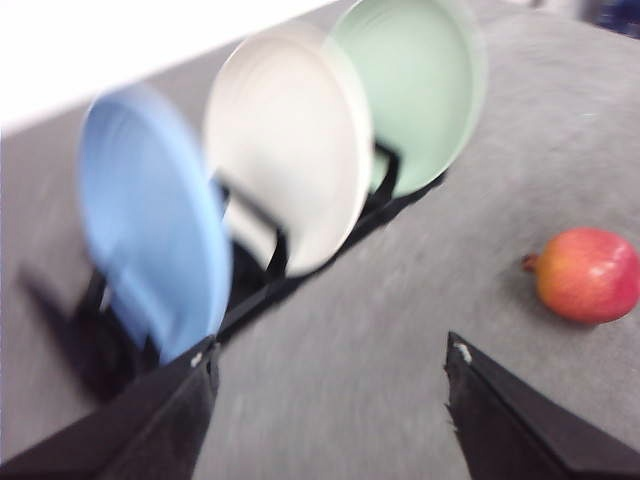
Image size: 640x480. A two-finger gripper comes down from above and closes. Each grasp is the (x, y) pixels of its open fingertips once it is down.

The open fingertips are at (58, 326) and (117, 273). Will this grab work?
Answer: No

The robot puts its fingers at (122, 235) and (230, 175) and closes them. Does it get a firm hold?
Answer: No

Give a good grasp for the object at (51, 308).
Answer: [[30, 314], [67, 294]]

